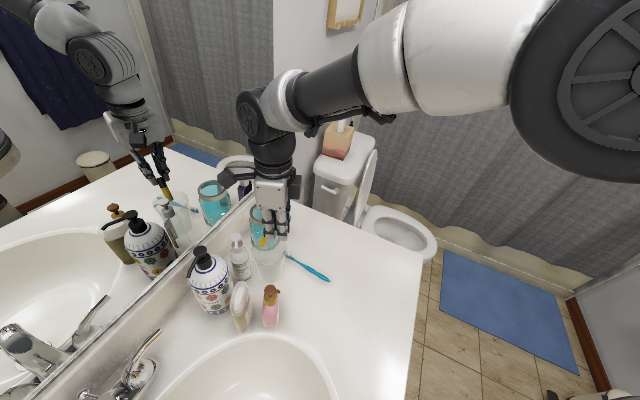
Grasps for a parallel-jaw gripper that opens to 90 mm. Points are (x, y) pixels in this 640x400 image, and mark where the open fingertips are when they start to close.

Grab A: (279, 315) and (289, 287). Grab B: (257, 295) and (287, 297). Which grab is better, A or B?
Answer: B

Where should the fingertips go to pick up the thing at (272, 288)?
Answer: [[262, 284], [279, 309]]

